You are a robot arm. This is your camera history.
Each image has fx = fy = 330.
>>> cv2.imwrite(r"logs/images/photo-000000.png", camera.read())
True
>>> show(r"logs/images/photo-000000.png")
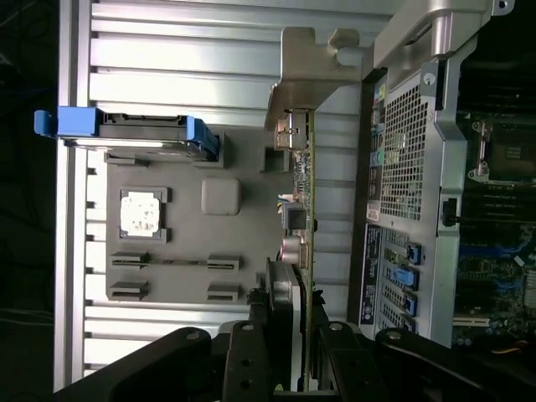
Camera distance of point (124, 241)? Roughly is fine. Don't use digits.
three hundred seventy-five millimetres
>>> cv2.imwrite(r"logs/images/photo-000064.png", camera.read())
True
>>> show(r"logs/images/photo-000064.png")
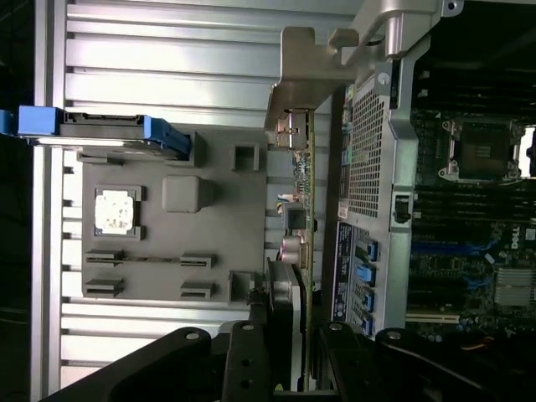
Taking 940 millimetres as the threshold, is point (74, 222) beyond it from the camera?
no
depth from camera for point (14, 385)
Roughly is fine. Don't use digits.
one thousand three hundred twelve millimetres
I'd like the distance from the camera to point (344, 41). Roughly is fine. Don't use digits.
one hundred seven millimetres
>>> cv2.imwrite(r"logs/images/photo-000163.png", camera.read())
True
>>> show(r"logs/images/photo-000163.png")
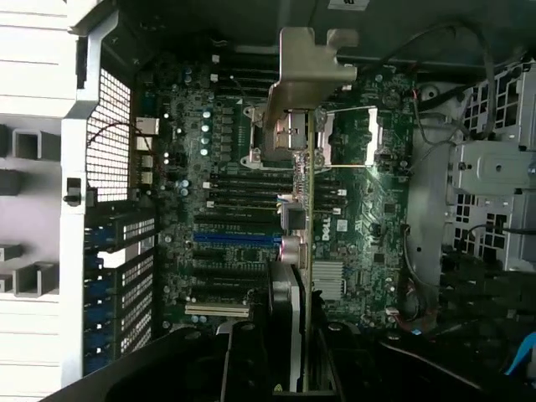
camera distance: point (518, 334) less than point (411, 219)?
yes
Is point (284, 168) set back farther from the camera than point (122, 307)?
yes
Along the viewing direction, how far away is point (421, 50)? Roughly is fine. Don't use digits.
three hundred thirty-four millimetres
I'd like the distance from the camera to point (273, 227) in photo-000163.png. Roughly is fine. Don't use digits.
three hundred seventy-five millimetres
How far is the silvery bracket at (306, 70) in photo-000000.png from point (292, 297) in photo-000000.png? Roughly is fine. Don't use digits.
eighty-one millimetres
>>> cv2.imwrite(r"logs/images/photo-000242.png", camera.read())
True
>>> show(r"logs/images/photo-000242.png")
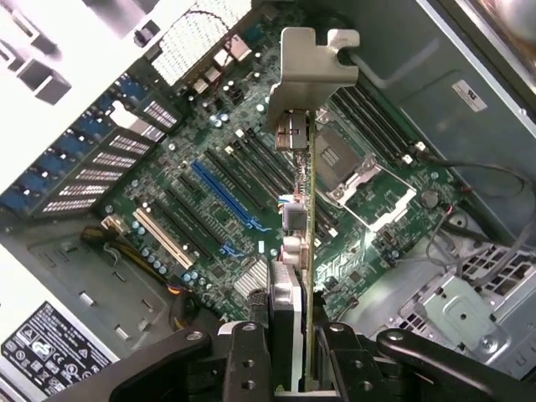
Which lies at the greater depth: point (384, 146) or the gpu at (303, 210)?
point (384, 146)
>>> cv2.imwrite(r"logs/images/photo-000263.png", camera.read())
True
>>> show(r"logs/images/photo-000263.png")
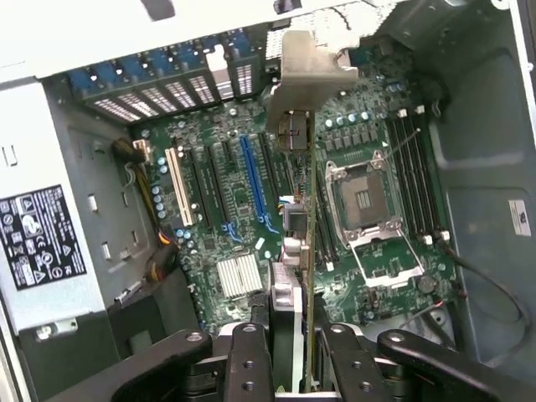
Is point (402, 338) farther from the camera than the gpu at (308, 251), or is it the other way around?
the gpu at (308, 251)
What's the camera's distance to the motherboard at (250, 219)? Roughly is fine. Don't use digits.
three hundred seventy-three millimetres
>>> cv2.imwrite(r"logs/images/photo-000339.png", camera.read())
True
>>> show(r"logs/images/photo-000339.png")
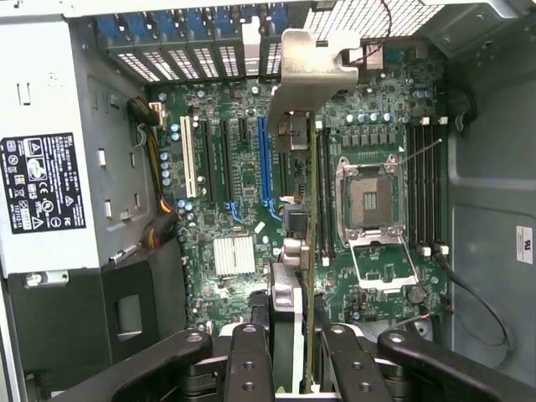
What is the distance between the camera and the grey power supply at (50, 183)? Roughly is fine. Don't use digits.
two hundred nineteen millimetres
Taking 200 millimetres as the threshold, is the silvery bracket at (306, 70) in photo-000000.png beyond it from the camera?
no
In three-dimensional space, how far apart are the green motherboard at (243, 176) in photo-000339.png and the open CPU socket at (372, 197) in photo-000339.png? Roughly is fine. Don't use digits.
one hundred forty-seven millimetres
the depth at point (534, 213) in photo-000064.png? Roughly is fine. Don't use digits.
three hundred eighty-three millimetres
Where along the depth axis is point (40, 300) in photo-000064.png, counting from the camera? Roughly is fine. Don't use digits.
four hundred two millimetres
